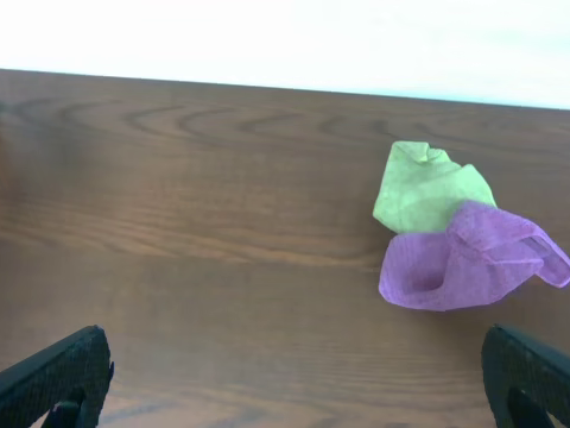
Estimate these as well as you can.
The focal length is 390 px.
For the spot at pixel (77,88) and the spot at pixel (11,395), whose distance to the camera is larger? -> spot at pixel (77,88)
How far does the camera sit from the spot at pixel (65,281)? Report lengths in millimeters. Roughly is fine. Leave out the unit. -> 501
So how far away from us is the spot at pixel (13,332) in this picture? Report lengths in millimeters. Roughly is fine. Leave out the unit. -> 467
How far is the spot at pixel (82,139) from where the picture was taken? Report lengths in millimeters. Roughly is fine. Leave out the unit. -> 626
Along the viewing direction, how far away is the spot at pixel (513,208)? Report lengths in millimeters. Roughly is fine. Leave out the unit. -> 574
